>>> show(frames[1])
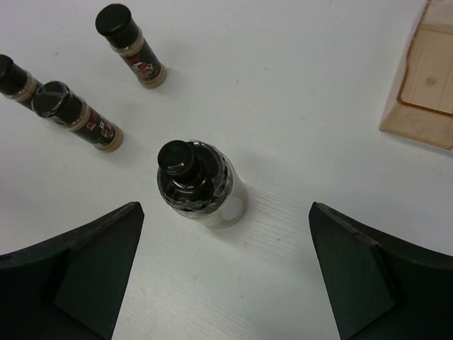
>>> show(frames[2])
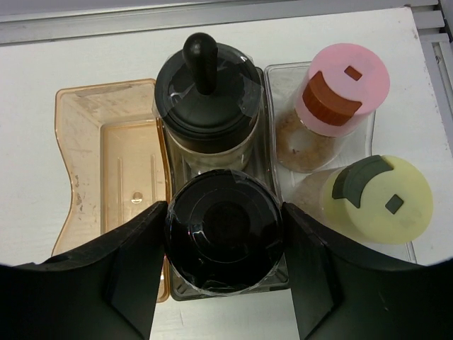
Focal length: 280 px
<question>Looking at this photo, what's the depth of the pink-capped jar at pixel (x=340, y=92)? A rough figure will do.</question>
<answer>0.15 m.</answer>
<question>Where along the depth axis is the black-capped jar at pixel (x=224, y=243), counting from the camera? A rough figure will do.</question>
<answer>0.12 m.</answer>
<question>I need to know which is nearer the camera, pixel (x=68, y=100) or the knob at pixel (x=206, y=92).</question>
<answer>The knob at pixel (x=206, y=92).</answer>
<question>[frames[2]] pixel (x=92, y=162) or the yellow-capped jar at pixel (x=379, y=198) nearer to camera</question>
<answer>The yellow-capped jar at pixel (x=379, y=198).</answer>
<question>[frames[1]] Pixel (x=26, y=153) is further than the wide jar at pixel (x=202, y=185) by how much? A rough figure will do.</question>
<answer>0.19 m.</answer>
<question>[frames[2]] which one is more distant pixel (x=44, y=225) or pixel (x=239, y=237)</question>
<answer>Pixel (x=44, y=225).</answer>
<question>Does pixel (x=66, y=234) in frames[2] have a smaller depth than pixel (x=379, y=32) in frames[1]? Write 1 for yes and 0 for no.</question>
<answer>1</answer>
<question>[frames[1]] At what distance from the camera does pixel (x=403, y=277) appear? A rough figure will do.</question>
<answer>0.07 m.</answer>
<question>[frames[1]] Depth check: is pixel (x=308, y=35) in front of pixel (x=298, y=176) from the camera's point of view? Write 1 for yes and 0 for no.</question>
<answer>0</answer>
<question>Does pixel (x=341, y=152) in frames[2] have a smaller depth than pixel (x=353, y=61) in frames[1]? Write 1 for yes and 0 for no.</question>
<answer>1</answer>
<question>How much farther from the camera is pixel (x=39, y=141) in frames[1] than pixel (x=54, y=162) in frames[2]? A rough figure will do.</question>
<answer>0.12 m.</answer>
